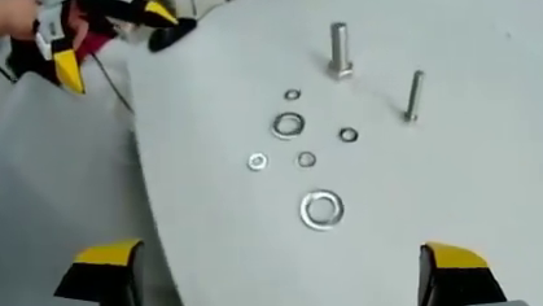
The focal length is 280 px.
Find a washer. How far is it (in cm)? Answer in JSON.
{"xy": [318, 224], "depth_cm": 20.0}
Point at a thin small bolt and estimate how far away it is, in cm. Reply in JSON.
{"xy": [419, 73], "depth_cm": 20.9}
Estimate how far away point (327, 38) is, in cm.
38.1
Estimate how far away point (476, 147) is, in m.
0.210
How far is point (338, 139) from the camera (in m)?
0.253
